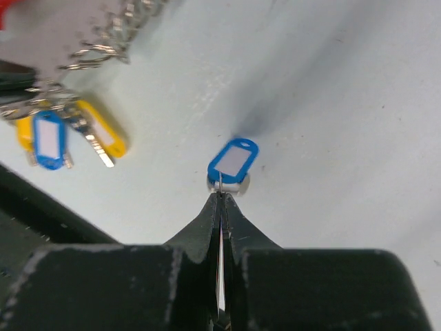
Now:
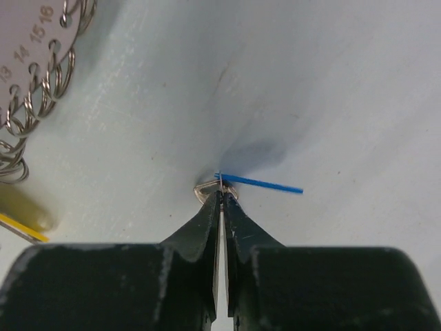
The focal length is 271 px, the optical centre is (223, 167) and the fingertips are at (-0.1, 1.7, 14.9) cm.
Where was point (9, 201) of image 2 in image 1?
[94, 111]
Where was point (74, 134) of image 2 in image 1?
[155, 62]
